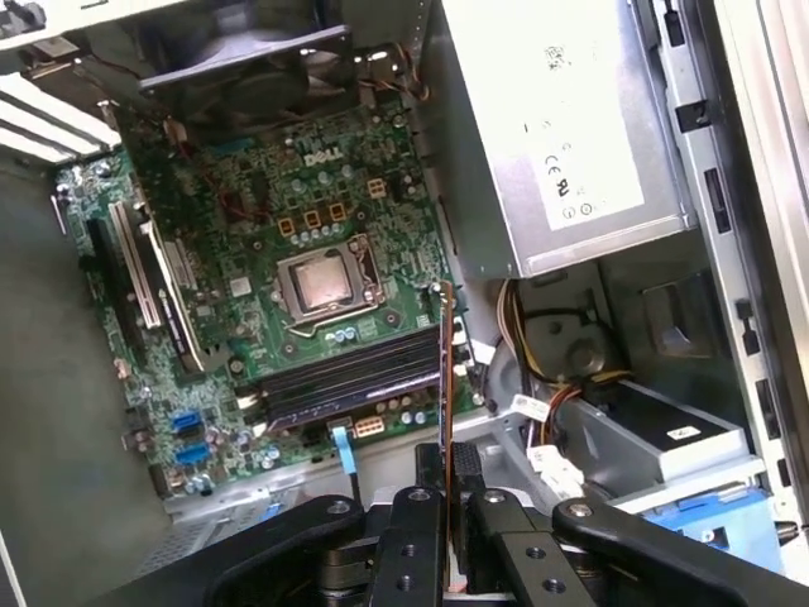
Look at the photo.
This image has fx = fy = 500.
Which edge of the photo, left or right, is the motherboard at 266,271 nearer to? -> left
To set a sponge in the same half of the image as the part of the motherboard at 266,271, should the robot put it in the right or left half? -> left
